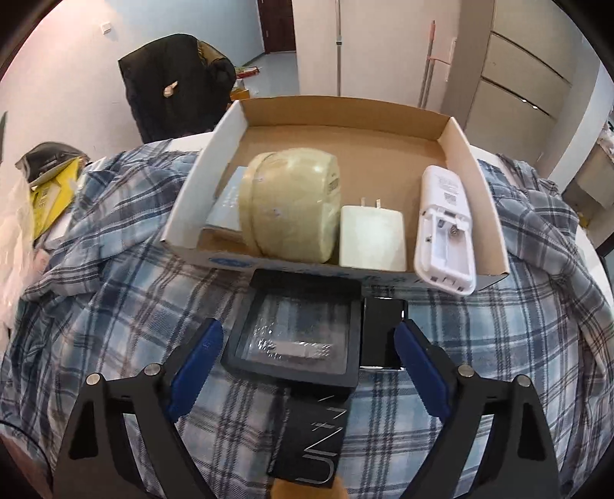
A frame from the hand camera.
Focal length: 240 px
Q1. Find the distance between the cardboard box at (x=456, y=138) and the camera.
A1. roughly 0.181 meters

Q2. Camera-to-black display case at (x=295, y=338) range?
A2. roughly 0.145 meters

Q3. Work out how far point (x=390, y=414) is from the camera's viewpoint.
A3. roughly 0.117 meters

